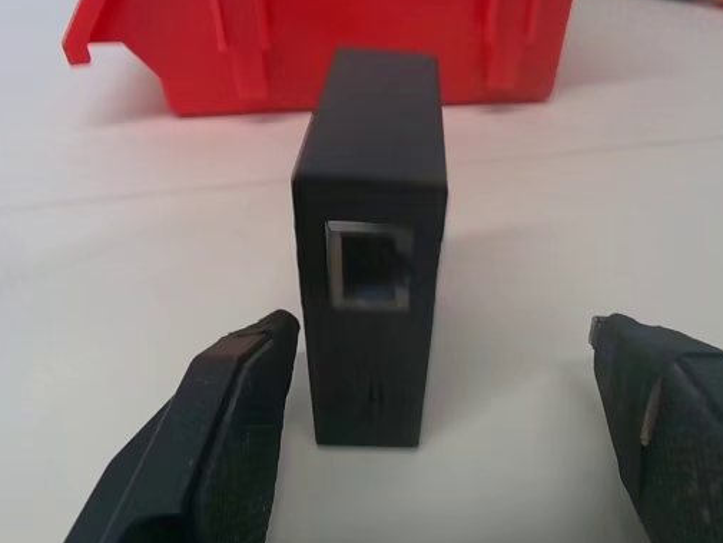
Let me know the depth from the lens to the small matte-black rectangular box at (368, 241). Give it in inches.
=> 3.0 inches
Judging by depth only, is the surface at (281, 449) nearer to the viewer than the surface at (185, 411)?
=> nope
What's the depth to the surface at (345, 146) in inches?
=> 3.0 inches
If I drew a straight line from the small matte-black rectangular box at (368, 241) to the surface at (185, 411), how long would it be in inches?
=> 1.2 inches
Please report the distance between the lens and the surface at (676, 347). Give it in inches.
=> 2.9 inches
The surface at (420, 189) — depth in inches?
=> 2.8 inches
